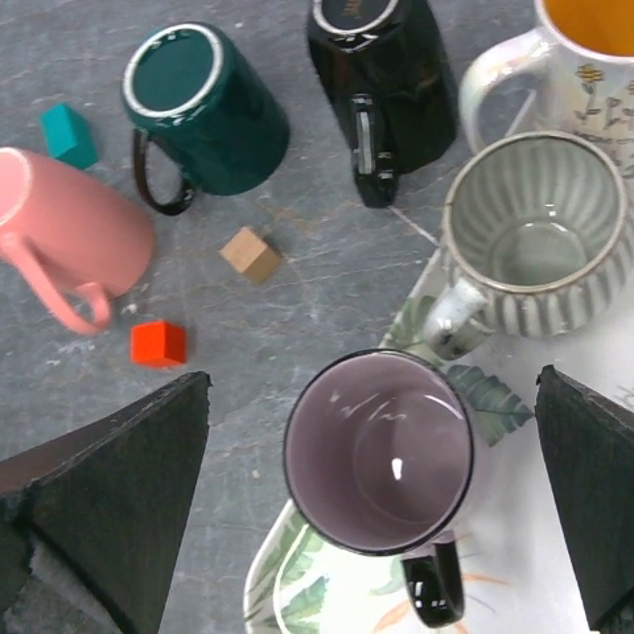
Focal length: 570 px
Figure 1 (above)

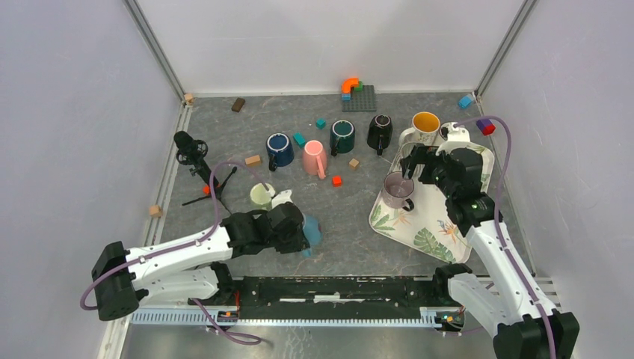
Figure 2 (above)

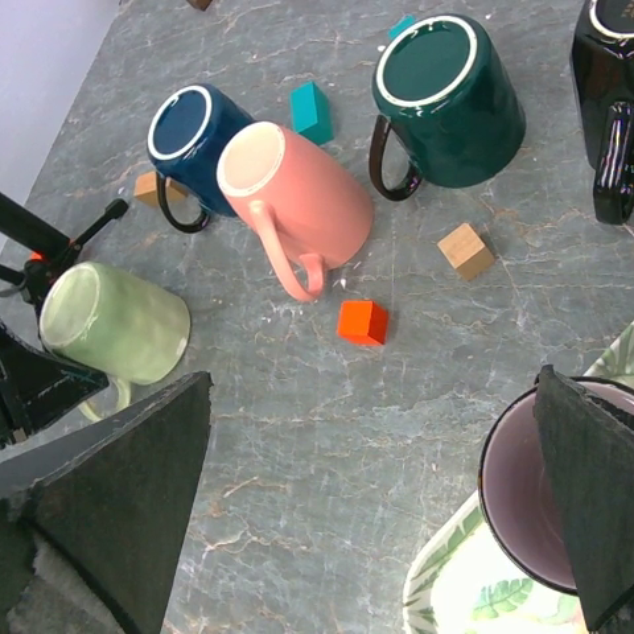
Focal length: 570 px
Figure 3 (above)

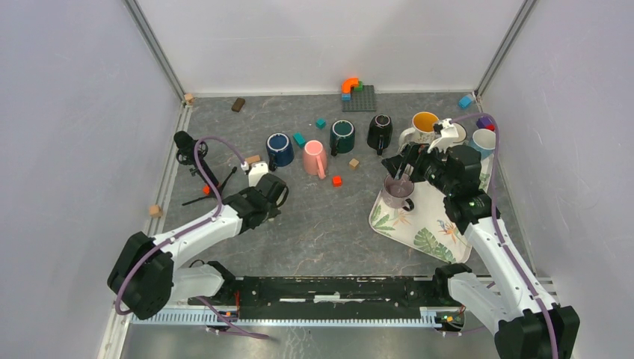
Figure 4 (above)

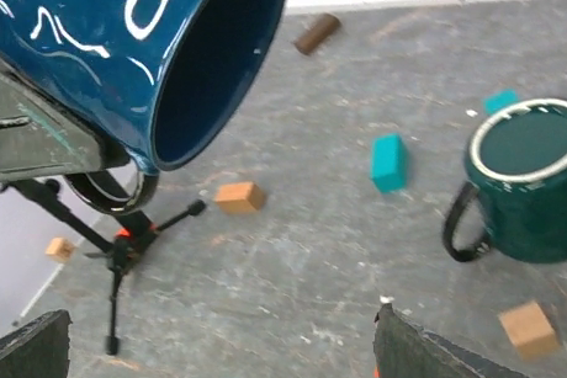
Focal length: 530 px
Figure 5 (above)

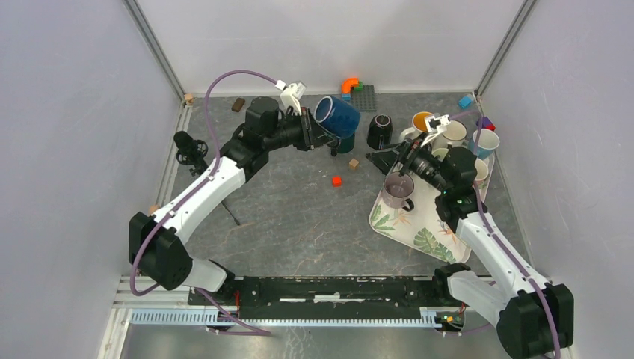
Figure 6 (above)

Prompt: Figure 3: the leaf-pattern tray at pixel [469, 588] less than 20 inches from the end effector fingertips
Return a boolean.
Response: true

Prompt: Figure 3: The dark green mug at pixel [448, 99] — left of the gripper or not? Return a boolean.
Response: false

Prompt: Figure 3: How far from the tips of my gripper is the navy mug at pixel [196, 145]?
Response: 14 inches

